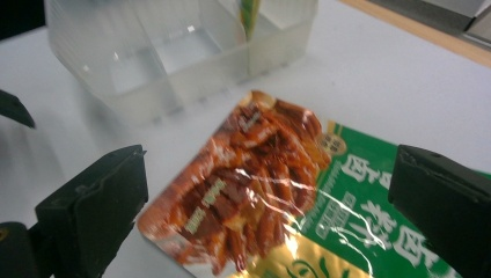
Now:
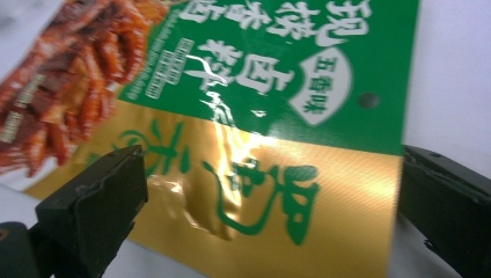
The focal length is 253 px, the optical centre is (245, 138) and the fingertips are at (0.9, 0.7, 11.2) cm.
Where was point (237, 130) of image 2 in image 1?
out of view
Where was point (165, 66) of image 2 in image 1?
[332, 212]
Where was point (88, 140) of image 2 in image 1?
[265, 258]
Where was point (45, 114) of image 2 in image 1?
[228, 220]
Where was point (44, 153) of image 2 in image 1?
[224, 254]
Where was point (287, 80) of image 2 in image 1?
[433, 259]
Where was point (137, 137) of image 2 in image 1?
[307, 268]
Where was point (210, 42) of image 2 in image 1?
[369, 203]
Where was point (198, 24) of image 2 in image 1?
[358, 183]
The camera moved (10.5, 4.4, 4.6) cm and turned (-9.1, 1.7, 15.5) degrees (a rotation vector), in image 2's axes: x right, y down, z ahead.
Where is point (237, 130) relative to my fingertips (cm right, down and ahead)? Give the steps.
Same point in image 1: out of view, so can't triangulate
Depth ≈ 11.3 cm
Right of the camera = (x - centre x) · depth / focal length = (237 - 245) · 11.3 / 253 = -0.4 cm
Down from the camera = (y - centre y) · depth / focal length = (130 - 138) · 11.3 / 253 = -0.4 cm
Offset = (right, down, depth) - fingertips = (-0.4, -0.4, 11.3) - (0.9, 0.7, 11.2) = (-1.3, -1.1, 0.1) cm
Between the fingers? yes
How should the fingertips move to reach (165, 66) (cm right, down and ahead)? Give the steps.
Same point in image 1: (332, 212)
Lens distortion: small
With the camera's turn undone = (332, 212) rotated by (9.1, -1.7, -15.5) degrees = (332, 146)
Parallax in x = 332 - 165 = 167 px
Pixels from centre = 332 - 245 = 87 px
Depth = (focal length · move right - pixels from centre · move ahead) / parallax = (253 · 10.5 - 87 · 4.6) / 167 = (2656.5 - 400.2) / 167 = 2256.3 / 167 = 13.5 cm
Right of the camera = (x - centre x) · depth / focal length = (165 - 245) · 13.5 / 253 = -4.3 cm
Down from the camera = (y - centre y) · depth / focal length = (66 - 138) · 13.5 / 253 = -3.8 cm
Offset = (right, down, depth) - fingertips = (-4.3, -3.8, 13.5) - (0.9, 0.7, 11.2) = (-5.2, -4.5, 2.3) cm
Between the fingers? no
